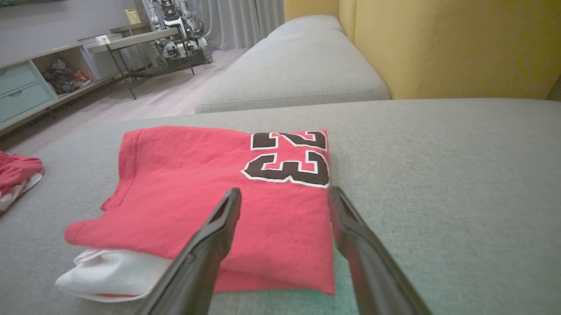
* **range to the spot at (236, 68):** 77.1 centimetres.
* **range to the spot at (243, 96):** 58.7 centimetres.
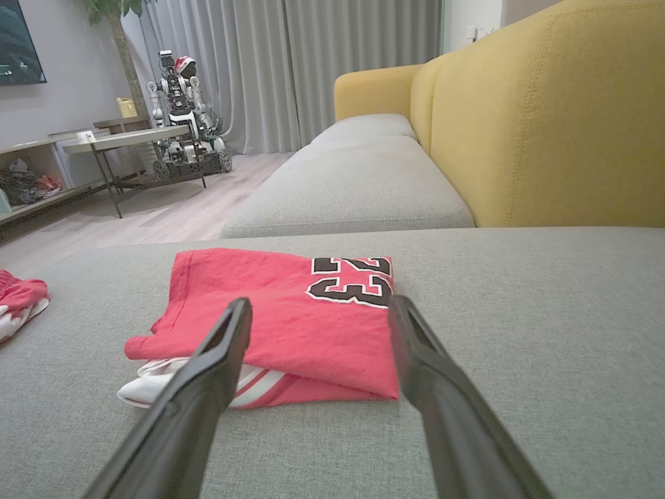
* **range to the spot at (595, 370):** 24.3 centimetres.
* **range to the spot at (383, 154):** 110.7 centimetres.
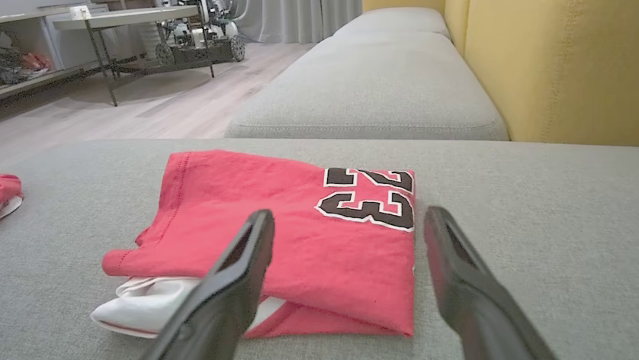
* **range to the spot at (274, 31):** 391.2 centimetres.
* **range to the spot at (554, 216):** 31.2 centimetres.
